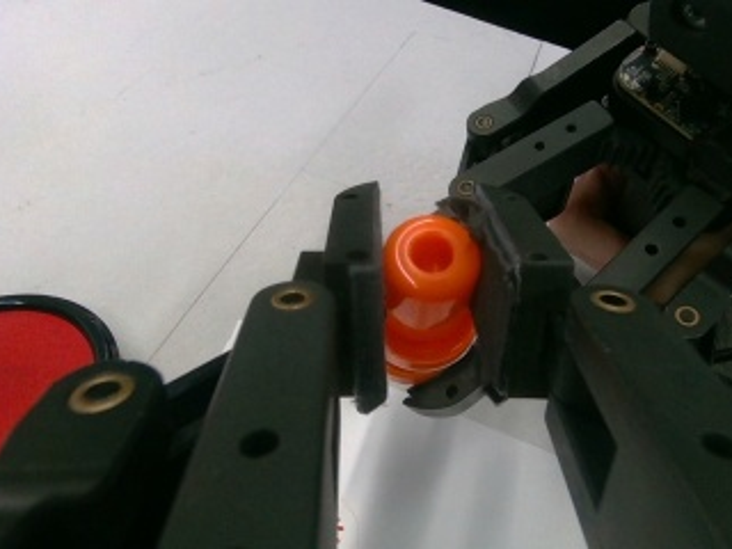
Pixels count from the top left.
[request] What depth would a depth sensor at the camera report for the spot at [10, 280]?
[reply] 191 mm.
[request] What is the Euclidean distance between the spot at [140, 184] and the spot at [374, 483]?
[reply] 167 mm.
[request] How much distance separates the camera from the spot at [438, 481]?
[reply] 167 mm.
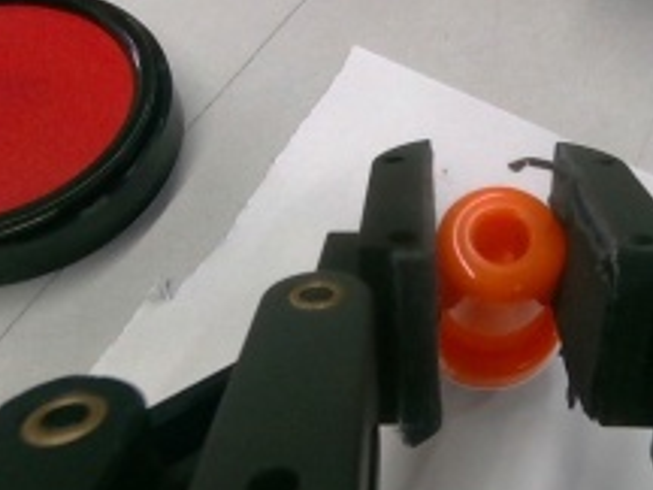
[request] What depth would a depth sensor at the camera report for the spot at [267, 352]?
[reply] 65 mm.
[request] What is the Euclidean distance between the spot at [125, 261] and the spot at [185, 255]?
[reply] 11 mm.
[request] How much distance separates the camera from the spot at [125, 261]?
[reply] 136 mm.
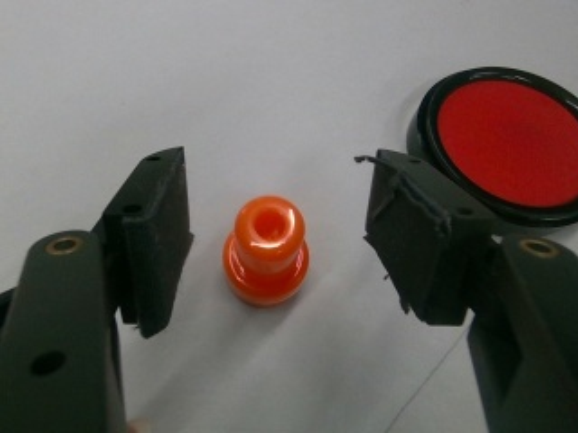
[request] What depth would a depth sensor at the camera report for the spot at [542, 168]?
[reply] 144 mm.
[request] What is the Euclidean distance between the spot at [203, 293] and the spot at [445, 271]?
[reply] 74 mm.
[request] How much distance separates the camera from the spot at [203, 293]?
[reply] 123 mm.
